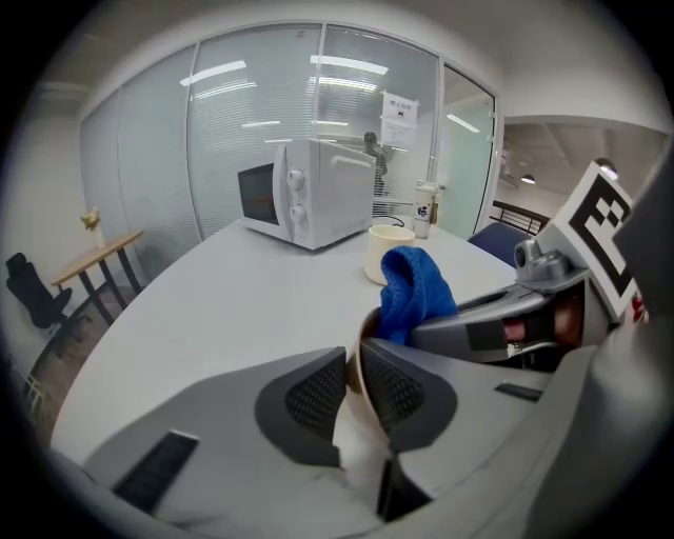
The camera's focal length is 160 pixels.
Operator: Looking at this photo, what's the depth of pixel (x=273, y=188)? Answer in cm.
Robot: Around 33.2 centimetres
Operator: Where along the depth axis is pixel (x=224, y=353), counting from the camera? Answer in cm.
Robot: Around 15.0 centimetres
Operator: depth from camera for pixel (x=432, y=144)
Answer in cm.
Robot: Around 115.2 centimetres
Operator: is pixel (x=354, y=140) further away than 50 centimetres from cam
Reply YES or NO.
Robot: YES
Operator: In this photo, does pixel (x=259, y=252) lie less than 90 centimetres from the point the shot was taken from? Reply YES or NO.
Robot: YES
